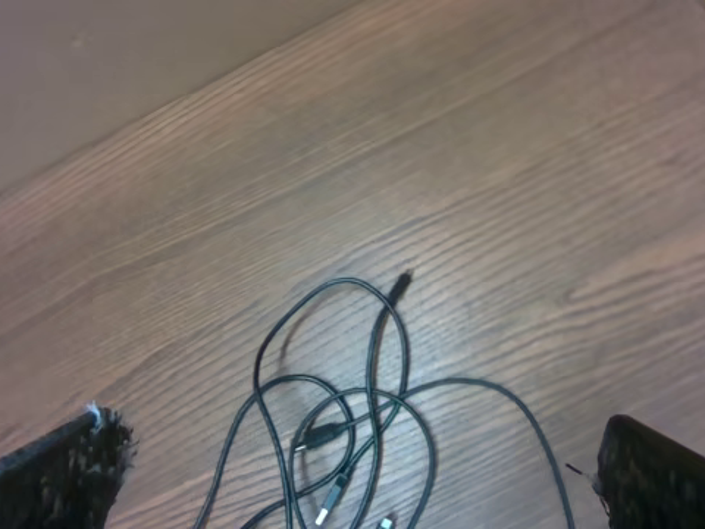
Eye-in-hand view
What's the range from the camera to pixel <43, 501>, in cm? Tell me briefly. Its depth is about 7.1 cm.
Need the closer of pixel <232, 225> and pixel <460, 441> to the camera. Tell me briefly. Pixel <460, 441> is closer.
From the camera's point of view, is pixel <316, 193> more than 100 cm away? no
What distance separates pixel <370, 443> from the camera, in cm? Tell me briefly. Depth: 39.1 cm.
